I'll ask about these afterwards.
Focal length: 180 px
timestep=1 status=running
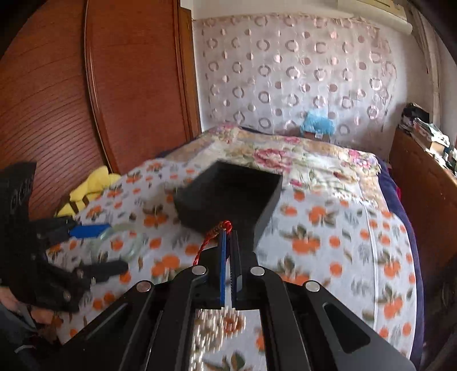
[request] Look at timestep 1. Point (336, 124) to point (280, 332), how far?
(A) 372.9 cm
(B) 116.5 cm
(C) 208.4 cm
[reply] (C)
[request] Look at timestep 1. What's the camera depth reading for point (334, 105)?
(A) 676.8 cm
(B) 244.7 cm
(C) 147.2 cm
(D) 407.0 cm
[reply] (C)
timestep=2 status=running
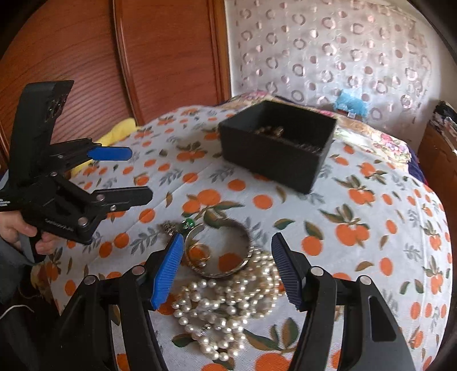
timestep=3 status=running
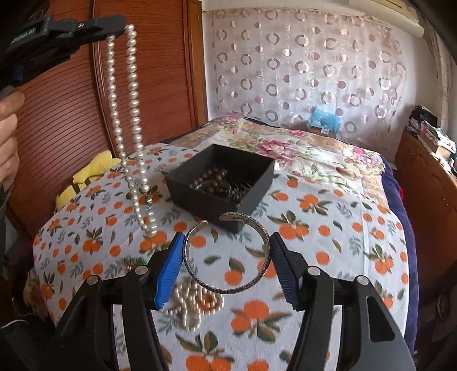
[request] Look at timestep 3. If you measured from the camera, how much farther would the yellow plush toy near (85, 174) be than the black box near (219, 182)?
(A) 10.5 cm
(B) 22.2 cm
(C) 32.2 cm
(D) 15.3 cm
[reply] (B)
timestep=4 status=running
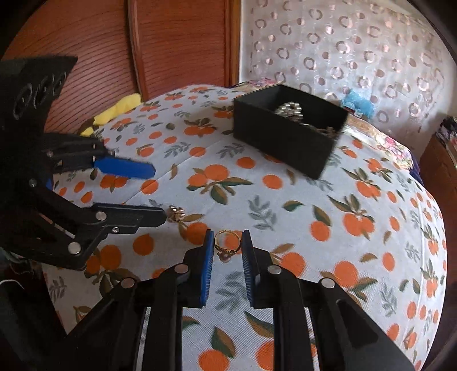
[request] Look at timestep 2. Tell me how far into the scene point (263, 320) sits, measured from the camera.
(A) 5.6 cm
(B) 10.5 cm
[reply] (B)
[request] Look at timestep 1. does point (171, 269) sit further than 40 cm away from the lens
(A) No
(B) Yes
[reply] (A)
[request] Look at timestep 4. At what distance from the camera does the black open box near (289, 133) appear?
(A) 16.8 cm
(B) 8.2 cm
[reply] (A)
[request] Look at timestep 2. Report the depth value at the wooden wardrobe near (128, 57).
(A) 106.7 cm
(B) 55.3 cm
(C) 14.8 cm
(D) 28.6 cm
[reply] (B)
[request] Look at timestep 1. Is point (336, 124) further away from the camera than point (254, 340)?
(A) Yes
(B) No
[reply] (A)
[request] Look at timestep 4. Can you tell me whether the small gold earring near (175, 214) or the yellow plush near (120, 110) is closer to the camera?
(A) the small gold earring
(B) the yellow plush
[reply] (A)
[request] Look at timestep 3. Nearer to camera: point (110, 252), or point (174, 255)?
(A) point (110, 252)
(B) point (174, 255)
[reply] (B)
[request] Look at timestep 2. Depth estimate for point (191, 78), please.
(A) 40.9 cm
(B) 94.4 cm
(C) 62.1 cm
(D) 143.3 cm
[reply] (B)
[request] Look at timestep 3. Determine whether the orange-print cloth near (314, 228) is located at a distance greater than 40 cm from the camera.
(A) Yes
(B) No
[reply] (B)
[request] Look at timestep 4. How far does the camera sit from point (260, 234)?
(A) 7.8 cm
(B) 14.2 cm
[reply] (B)
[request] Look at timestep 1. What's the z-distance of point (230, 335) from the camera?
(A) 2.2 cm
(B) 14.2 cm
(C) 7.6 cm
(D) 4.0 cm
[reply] (B)
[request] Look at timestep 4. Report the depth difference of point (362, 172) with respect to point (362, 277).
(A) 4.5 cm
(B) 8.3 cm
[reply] (B)
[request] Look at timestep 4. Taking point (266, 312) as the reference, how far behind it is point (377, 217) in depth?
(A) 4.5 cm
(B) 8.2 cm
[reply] (A)
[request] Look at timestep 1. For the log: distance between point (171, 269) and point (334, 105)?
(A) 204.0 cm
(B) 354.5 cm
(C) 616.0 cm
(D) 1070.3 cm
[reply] (A)
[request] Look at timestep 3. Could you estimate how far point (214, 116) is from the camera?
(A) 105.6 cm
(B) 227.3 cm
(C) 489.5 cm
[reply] (B)
